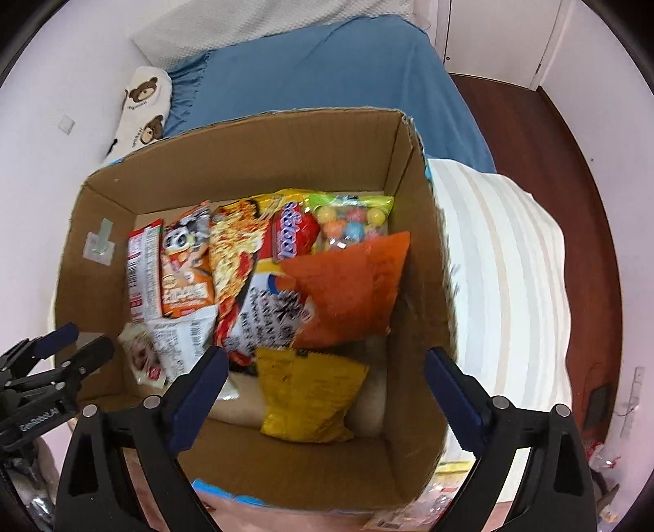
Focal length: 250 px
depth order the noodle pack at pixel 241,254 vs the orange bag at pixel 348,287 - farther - the noodle pack
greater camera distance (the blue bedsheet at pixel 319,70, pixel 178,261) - the blue bedsheet at pixel 319,70
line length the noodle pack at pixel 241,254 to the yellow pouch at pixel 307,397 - 0.116 m
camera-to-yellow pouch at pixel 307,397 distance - 0.163 m
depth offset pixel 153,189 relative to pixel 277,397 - 0.032 m
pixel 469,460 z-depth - 0.168 m
